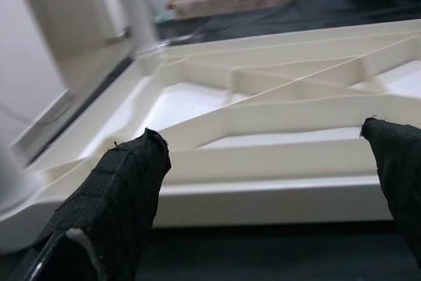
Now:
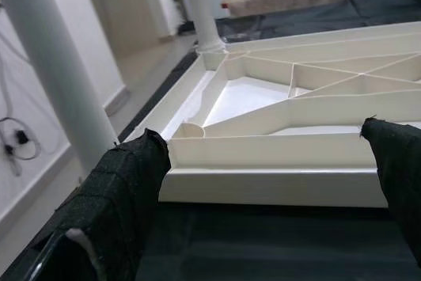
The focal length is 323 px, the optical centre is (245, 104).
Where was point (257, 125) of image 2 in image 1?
[190, 135]
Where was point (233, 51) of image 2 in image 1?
[172, 55]
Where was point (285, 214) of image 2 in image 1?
[216, 232]
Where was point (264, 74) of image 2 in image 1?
[203, 79]
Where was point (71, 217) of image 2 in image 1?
on the gripper
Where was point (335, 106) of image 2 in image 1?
[272, 113]
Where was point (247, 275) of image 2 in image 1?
out of view
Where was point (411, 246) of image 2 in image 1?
on the gripper
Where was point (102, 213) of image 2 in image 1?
on the gripper
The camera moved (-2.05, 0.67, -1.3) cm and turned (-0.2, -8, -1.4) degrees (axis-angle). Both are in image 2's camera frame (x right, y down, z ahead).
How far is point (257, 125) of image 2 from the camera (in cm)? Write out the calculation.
Same point in image 1: (190, 135)
Lens distortion: small
Corrected for the turn = (190, 135) rotated by (0.2, 8, 1.4) degrees = (235, 133)
Parallax in x = 235 - 257 = -22 px
Pixels from centre = 235 - 245 = -10 px
Depth = (focal length * move right - pixels from centre * move ahead) / parallax = (323 * (-2.05) - (-10) * (-1.3)) / (-22) = (-662.15 - 13) / (-22) = -675.15 / (-22) = 30.7 cm
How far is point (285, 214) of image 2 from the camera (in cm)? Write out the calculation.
Same point in image 1: (216, 232)
Lens distortion: small
Corrected for the turn = (216, 232) rotated by (0.2, 8, 1.4) degrees = (258, 230)
Parallax in x = 258 - 285 = -27 px
Pixels from centre = 258 - 245 = 13 px
Depth = (focal length * move right - pixels from centre * move ahead) / parallax = (323 * (-2.05) - 13 * (-1.3)) / (-27) = (-662.15 - (-16.9)) / (-27) = -645.25 / (-27) = 23.9 cm
